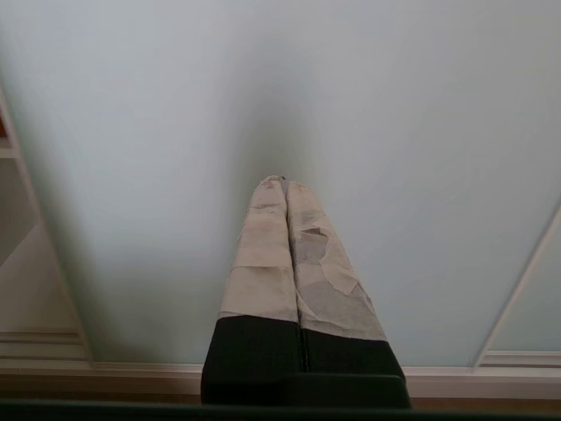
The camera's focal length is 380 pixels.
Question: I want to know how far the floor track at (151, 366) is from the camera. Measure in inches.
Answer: 32.5 in

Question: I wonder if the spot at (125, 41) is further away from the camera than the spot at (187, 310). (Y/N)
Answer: N

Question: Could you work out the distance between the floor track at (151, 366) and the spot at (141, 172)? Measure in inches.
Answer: 18.7 in

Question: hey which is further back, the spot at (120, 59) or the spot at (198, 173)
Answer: the spot at (198, 173)

